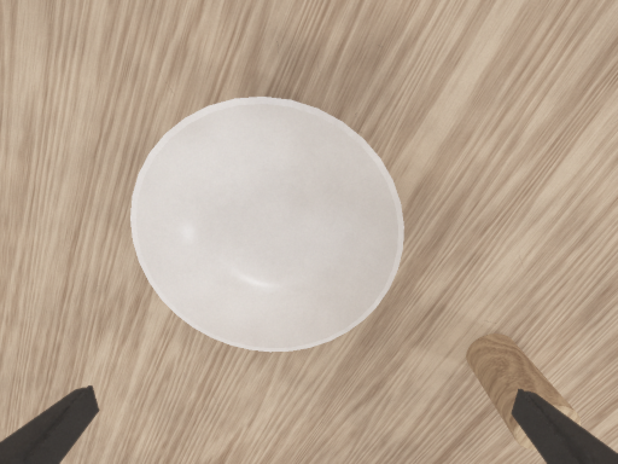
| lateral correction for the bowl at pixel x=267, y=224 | Left. |
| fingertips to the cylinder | 18 centimeters. |
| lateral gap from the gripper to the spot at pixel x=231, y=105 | 4 centimeters left. |
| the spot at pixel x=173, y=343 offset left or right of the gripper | 10 centimeters left. |
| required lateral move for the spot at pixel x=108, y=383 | Left. |
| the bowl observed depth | 19 centimeters. |
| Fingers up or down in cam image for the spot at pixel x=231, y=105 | Up. |
